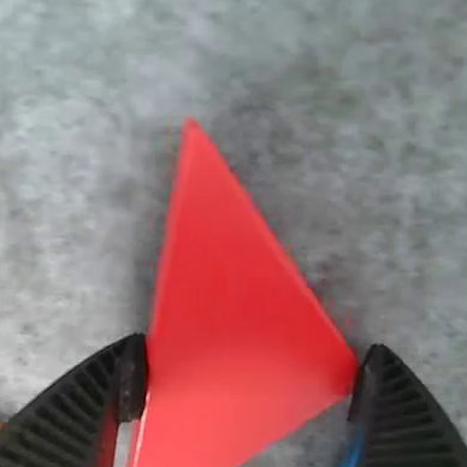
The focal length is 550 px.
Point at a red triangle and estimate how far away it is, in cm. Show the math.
Pixel: (248, 358)
Edge pixels: (151, 329), (354, 361)
Span in the image = sqrt((354 - 151)^2 + (361 - 329)^2) = 206 px
Actual span ≈ 4.3 cm
Distance = focal length * actual span / span in the image = 550 * 4.3 / 206 = 11.5 cm
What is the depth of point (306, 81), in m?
0.098
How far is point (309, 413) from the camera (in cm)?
11.8
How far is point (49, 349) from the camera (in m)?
0.121
